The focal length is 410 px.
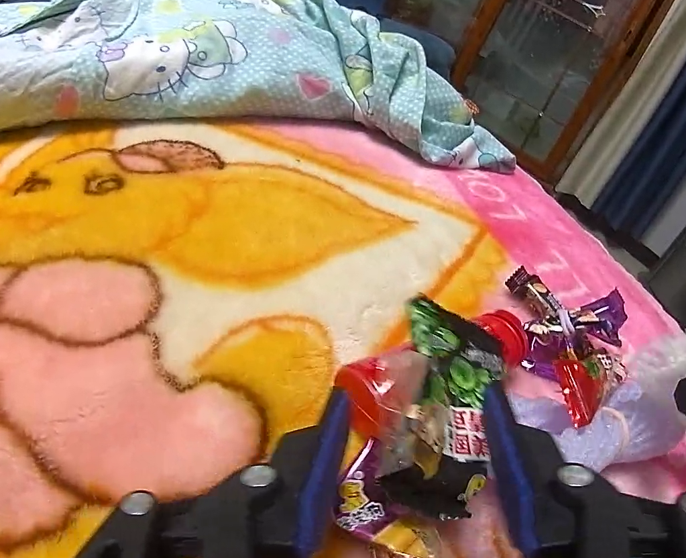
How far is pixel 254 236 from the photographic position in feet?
0.738

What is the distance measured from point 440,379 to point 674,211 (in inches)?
89.22

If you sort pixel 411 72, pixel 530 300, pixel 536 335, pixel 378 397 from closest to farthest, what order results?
pixel 378 397 → pixel 536 335 → pixel 530 300 → pixel 411 72

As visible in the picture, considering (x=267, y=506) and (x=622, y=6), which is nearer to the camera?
(x=267, y=506)

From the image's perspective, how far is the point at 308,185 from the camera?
0.278 metres

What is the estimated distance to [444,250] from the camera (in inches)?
10.58

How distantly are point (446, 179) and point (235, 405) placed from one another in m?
0.282

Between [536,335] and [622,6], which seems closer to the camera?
[536,335]

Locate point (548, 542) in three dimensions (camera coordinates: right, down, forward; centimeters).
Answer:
(3.5, 4.7, 5.5)

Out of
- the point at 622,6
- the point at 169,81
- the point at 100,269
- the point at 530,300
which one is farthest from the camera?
the point at 622,6

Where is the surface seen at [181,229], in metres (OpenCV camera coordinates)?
(-0.089, -0.027, 0.213)

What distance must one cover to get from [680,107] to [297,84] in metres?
1.944

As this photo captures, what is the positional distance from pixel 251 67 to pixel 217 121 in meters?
0.054

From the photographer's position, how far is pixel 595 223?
1.894 m

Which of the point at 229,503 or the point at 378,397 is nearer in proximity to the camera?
the point at 229,503

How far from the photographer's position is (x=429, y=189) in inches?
13.03

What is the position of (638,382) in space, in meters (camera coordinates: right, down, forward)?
(0.144, 0.050, 0.161)

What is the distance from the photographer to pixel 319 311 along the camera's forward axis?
19.8cm

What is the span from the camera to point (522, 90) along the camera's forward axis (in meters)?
2.101

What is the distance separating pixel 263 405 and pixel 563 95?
2.460 metres

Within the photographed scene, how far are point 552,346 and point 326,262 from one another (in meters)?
0.134

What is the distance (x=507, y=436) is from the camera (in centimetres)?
8.8

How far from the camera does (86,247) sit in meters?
0.184
